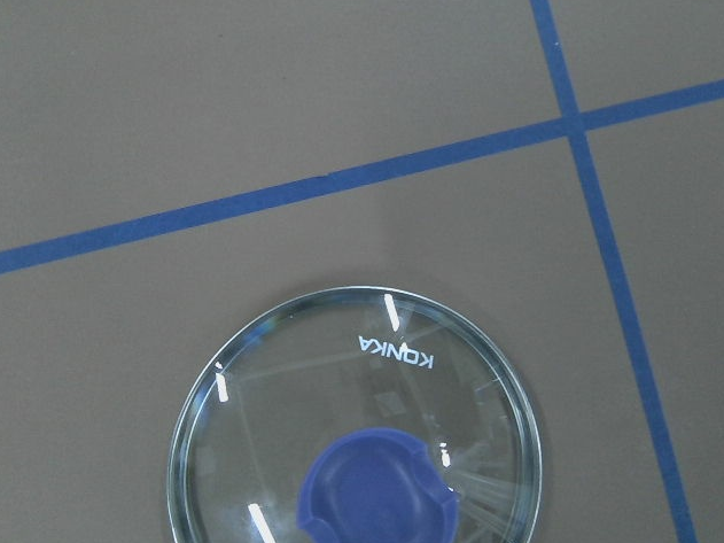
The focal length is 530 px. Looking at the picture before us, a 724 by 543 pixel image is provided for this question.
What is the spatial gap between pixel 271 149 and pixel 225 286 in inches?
2.74

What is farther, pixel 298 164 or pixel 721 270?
pixel 721 270

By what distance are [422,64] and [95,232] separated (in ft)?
0.586

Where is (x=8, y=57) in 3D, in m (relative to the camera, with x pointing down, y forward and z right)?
(-0.100, 0.247, -0.165)

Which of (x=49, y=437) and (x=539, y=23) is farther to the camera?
(x=539, y=23)

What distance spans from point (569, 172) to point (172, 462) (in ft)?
0.790

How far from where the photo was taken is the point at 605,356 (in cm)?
27.3

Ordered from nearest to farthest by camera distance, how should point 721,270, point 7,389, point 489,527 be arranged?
1. point 7,389
2. point 489,527
3. point 721,270

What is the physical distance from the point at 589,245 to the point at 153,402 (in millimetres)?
228

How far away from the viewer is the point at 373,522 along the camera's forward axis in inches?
8.03

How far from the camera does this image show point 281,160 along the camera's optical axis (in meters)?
0.259

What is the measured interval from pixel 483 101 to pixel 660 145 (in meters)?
0.099

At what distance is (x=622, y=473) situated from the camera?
270 mm

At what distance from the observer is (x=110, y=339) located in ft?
0.804

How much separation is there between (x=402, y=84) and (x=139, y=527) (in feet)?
0.805

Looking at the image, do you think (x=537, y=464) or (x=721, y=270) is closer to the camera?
(x=537, y=464)

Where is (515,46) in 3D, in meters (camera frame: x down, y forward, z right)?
(-0.117, 0.277, 0.080)

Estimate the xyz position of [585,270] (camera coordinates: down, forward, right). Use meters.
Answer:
(-0.001, 0.275, 0.115)

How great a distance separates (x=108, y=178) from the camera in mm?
249

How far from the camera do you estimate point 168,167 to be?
0.253 meters

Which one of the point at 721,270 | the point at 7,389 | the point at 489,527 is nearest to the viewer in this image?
the point at 7,389

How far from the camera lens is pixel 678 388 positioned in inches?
10.89

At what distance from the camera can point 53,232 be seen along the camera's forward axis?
0.245 m
